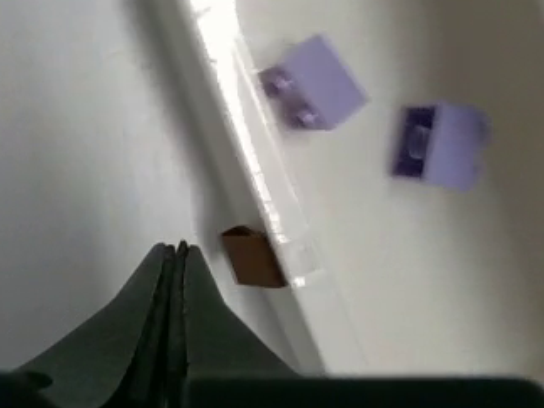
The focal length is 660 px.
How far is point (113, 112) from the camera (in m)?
0.28
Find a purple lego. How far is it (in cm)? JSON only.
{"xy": [314, 85], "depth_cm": 25.5}
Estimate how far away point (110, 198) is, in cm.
27.8
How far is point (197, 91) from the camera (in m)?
0.28
